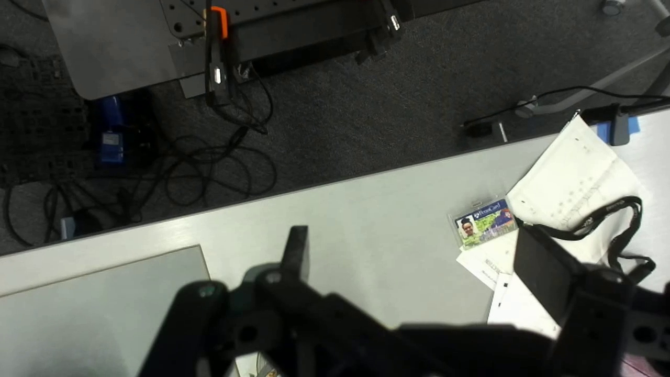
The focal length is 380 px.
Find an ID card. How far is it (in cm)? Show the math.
Position in the image: (486, 222)
Endpoints: (458, 234), (510, 213)
Span in pixels = √((510 − 458)² + (234 − 213)²) = 56 px
Physical span ≈ 8.7 cm
Distance from the camera = focal length × physical span ÷ span in pixels = 380 × 8.7 ÷ 56 = 59.0 cm
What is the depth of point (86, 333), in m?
0.560
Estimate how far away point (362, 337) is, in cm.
8.4
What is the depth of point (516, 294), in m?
0.651
